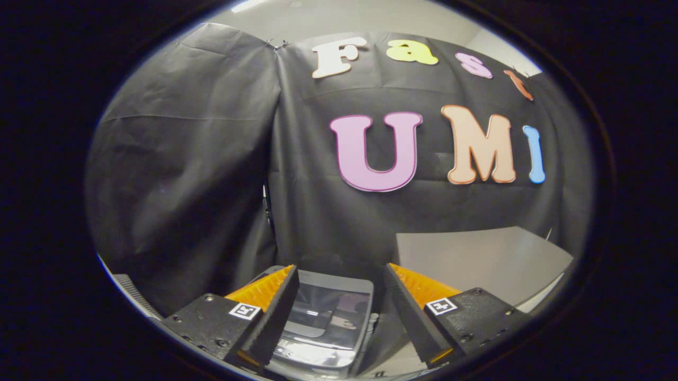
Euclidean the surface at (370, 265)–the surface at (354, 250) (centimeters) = 9.4
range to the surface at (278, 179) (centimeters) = 60.8
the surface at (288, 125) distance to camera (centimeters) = 58.0
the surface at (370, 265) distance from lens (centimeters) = 58.5
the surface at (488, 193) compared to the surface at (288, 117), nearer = surface at (488, 193)
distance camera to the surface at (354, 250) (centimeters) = 58.9
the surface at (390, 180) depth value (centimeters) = 51.7
